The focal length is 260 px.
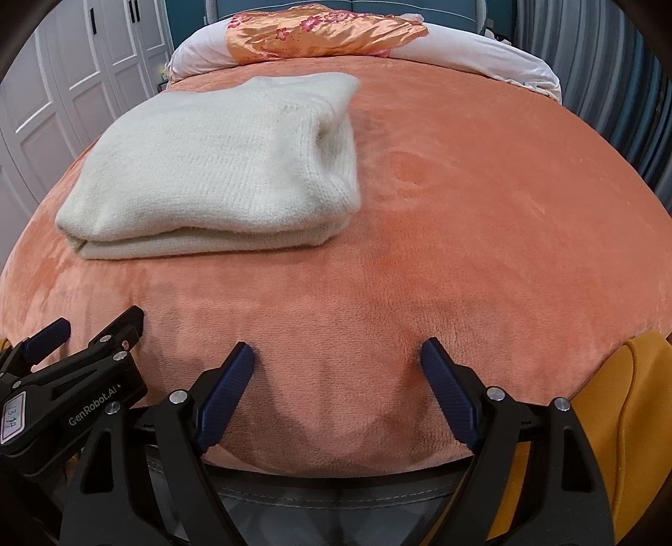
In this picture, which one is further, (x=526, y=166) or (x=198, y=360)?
(x=526, y=166)

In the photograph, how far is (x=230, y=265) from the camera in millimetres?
158

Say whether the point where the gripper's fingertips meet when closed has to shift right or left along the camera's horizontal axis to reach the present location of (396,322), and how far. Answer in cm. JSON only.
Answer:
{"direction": "right", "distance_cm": 3.1}

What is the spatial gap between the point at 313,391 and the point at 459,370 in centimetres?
6.9

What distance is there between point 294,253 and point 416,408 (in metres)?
0.11

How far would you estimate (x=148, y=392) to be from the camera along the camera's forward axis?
0.367 ft

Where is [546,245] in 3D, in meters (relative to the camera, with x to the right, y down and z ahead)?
(0.175, -0.023, 0.162)

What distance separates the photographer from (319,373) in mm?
122

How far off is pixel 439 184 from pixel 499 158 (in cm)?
12.6

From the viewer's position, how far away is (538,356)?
115 millimetres

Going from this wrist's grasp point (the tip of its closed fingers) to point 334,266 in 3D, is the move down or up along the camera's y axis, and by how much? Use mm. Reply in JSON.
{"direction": "up", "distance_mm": 40}

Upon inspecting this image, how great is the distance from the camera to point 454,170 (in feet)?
0.69

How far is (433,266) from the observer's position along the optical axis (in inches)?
5.96

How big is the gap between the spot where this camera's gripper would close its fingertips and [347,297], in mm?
27

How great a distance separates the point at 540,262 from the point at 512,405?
140 mm

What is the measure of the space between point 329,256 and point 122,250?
6.71 inches

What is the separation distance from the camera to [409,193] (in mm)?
189

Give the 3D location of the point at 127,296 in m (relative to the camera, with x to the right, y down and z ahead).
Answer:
(-0.158, 0.018, 0.147)

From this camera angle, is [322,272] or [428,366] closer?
[428,366]

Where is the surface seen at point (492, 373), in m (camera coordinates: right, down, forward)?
(0.085, 0.055, 0.114)

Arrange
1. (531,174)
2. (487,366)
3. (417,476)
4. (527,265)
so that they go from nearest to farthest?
(417,476), (487,366), (527,265), (531,174)

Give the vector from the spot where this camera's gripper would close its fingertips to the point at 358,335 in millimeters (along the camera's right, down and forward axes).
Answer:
(10, -4, 2)

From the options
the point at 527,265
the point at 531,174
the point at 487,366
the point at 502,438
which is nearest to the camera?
the point at 502,438

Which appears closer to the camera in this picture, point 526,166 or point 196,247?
point 196,247

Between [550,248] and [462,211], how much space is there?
8.8 centimetres

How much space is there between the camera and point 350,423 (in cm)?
10.8

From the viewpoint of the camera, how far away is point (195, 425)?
0.200 feet
